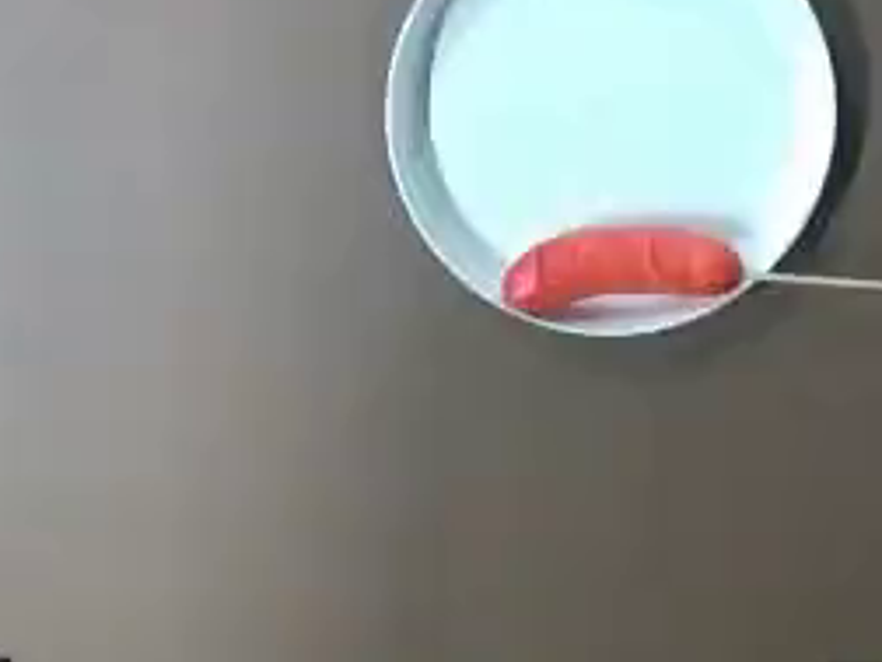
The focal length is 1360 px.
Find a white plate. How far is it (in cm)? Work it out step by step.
Position in the image: (610, 71)
Edges: (388, 119), (828, 60)
Apparent size = √((828 − 388)² + (119 − 60)²) = 444 px
Real size ≈ 18.3 cm
Distance = focal length × real size ÷ apparent size = 1360 × 18.3 ÷ 444 = 56.1 cm
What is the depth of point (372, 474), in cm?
60.6
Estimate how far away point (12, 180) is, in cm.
59.1
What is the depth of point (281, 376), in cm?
60.0
